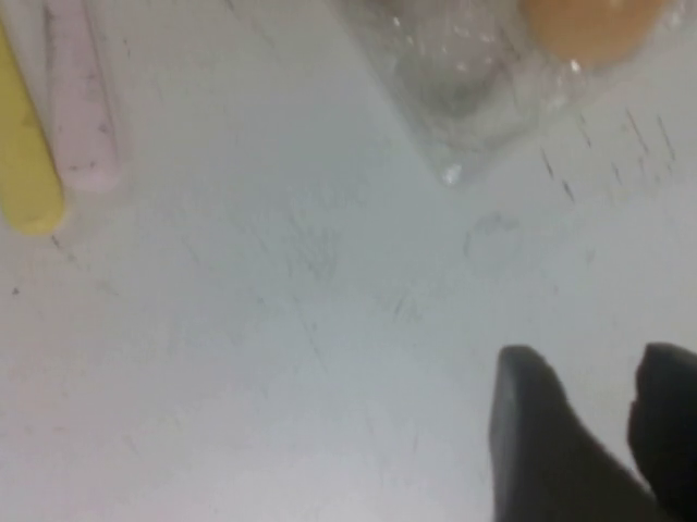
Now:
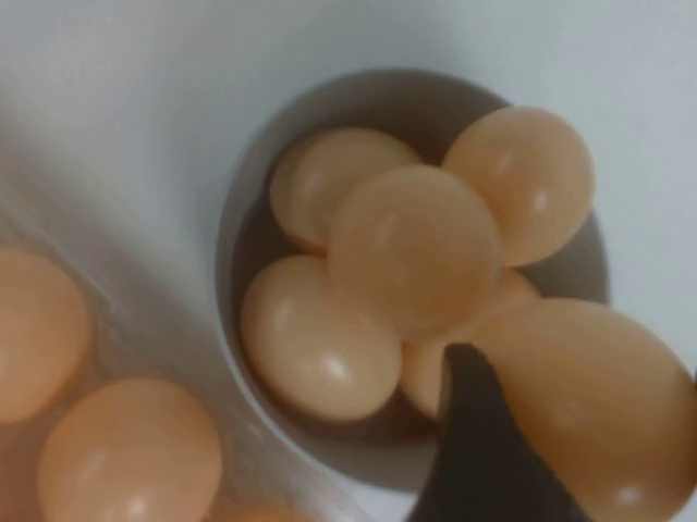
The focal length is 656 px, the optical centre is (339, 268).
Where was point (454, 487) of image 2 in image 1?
on the gripper
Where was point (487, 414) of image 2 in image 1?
on the gripper
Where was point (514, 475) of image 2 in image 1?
on the gripper
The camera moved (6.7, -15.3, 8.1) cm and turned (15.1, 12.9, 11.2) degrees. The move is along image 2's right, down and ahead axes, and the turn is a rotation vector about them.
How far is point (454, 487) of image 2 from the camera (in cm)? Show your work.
In image 1: it moves with the camera, so can't triangulate
Depth ≈ 7.0 cm
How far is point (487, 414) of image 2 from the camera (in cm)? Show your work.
In image 1: it moves with the camera, so can't triangulate
Depth ≈ 8.8 cm
